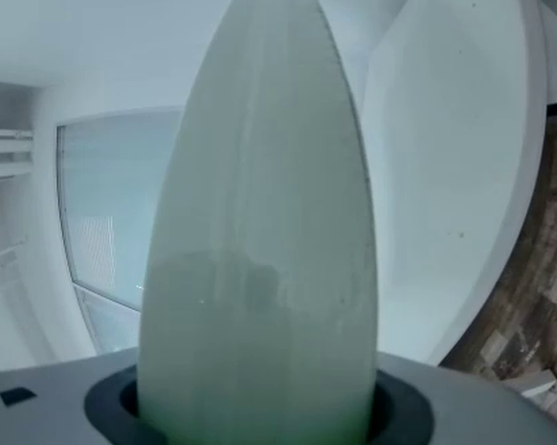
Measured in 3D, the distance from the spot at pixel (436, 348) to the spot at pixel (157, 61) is 116 cm.
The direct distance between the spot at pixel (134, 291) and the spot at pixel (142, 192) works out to 60 cm.
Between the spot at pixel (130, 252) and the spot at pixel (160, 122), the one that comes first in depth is the spot at pixel (160, 122).
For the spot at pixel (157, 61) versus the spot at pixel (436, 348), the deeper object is the spot at pixel (157, 61).
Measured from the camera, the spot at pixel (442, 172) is 21 cm away.
